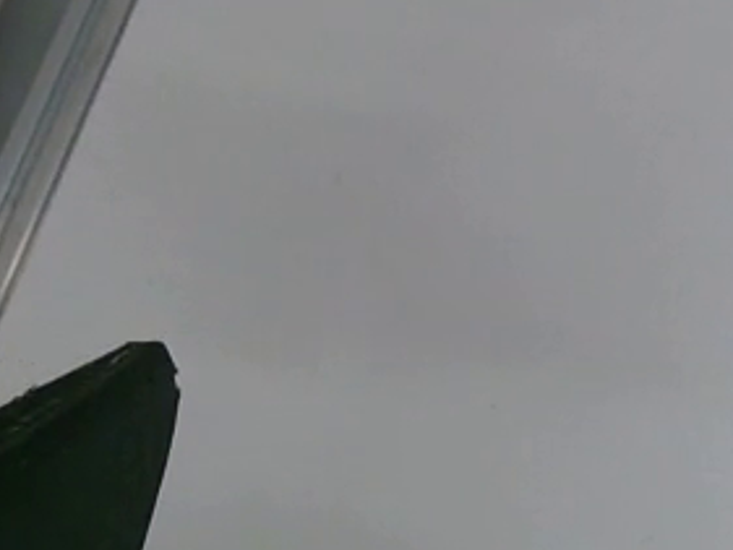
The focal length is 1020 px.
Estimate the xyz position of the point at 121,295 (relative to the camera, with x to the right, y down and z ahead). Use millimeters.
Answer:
(-84, 7, 371)

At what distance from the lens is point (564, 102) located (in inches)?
13.99

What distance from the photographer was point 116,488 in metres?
0.138

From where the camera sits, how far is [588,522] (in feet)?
1.014

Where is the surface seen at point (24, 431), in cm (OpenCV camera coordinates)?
(-3.6, 1.7, 11.5)

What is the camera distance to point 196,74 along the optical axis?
39.3cm

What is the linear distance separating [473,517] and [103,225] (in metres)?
0.170

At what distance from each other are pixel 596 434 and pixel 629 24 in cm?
14.9

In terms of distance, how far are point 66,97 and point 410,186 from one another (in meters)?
0.142

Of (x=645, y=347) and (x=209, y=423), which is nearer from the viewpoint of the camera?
(x=645, y=347)

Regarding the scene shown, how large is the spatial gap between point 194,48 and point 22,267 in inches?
4.03

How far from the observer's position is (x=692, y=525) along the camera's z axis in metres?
0.301

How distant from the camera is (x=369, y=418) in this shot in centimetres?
33.6

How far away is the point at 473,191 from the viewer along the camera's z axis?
353mm

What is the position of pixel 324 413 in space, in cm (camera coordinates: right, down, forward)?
(-1.3, 4.5, 34.0)

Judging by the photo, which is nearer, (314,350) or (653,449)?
(653,449)

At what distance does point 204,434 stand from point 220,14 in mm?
162

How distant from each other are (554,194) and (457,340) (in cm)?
6.0

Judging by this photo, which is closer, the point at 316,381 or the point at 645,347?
the point at 645,347

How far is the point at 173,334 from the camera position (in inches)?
14.22

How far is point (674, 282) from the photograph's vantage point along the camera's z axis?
1.070 ft
